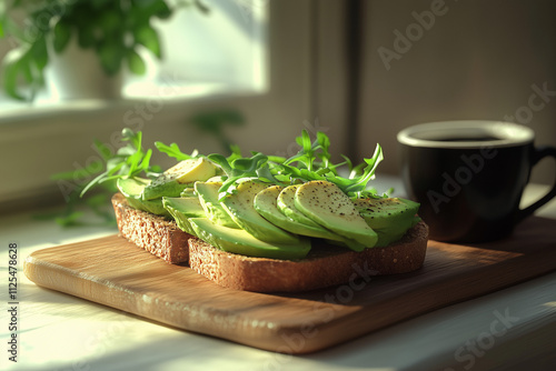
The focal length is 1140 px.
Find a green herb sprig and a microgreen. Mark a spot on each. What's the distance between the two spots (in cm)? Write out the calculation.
Green herb sprig: pixel (126, 161), depth ≈ 75.3 cm
Microgreen: pixel (327, 167), depth ≈ 70.5 cm
Gap across the image ≈ 13.1 cm
Depth gap = 75.3 - 70.5 = 4.8 cm
Straight-line distance = √(gap across the image² + depth gap²) = √(13.1² + 4.8²) = 14.0 cm
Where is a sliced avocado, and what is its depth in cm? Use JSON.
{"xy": [247, 241], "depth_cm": 61.5}
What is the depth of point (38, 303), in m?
0.647
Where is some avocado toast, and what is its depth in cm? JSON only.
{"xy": [272, 220], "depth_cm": 61.0}
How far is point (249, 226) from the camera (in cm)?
61.3
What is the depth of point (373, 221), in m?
0.634
